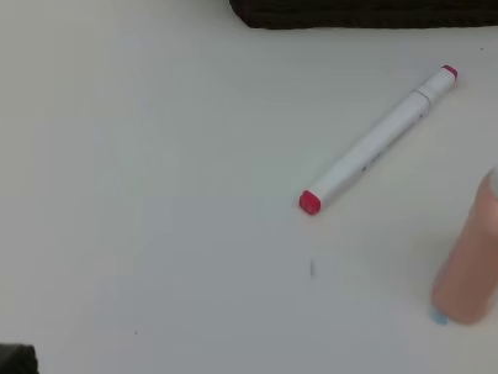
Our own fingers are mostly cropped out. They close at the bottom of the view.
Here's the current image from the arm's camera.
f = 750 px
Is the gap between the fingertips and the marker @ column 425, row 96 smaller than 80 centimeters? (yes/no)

yes

